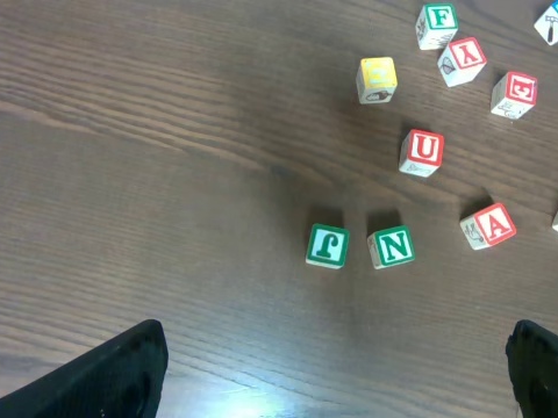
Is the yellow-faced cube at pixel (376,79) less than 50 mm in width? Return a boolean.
true
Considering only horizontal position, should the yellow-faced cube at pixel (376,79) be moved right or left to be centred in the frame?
left
